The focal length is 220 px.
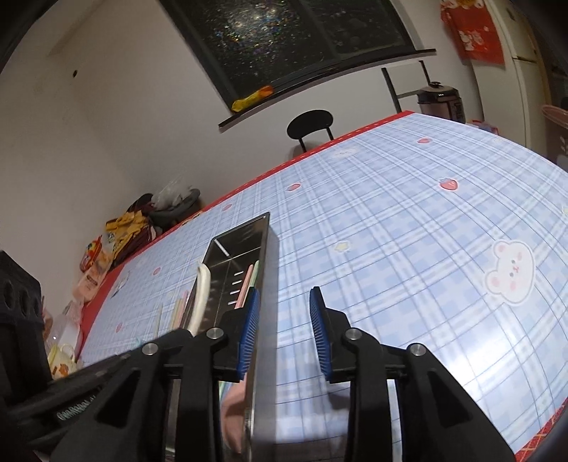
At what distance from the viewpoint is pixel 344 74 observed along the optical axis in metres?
0.977

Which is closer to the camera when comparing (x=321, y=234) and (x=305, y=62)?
(x=321, y=234)

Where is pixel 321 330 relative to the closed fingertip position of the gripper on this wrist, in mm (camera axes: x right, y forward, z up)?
(16, -42, -4)

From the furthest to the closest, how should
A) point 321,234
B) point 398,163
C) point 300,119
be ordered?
point 300,119, point 398,163, point 321,234

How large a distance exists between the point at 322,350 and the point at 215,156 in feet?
4.294

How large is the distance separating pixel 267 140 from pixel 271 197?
900 mm

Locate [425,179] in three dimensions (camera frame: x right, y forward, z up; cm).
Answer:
(18.9, 23.8, 7.5)

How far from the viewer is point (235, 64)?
0.995 metres

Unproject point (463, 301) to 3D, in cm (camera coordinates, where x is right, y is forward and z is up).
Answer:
(13.5, 11.6, -4.9)

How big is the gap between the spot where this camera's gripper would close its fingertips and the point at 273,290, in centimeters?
8.7

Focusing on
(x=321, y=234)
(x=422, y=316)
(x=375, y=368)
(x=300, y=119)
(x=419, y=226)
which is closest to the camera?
(x=375, y=368)

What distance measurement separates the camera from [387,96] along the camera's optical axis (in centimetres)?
104.7

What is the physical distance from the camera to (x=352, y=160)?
381 mm

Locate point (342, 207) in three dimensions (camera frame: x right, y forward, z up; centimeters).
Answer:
(8.0, 28.4, 3.9)

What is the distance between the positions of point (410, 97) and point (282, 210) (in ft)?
4.516

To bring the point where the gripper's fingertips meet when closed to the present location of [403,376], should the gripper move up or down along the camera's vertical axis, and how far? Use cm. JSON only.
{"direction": "down", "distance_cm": 1.7}

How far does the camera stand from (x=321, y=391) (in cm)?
12.5

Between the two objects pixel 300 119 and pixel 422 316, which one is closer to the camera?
pixel 422 316

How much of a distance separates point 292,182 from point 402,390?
1.337ft

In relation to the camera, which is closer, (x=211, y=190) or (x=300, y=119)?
(x=300, y=119)

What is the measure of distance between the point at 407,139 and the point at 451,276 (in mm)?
322

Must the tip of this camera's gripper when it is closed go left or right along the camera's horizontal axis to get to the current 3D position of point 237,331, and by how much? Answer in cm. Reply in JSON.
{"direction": "left", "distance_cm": 2.0}

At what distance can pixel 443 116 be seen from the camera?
777 millimetres

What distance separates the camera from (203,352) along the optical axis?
0.068m

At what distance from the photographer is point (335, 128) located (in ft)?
3.819

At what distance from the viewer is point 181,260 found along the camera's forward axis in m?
0.410

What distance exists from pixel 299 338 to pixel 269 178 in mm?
418
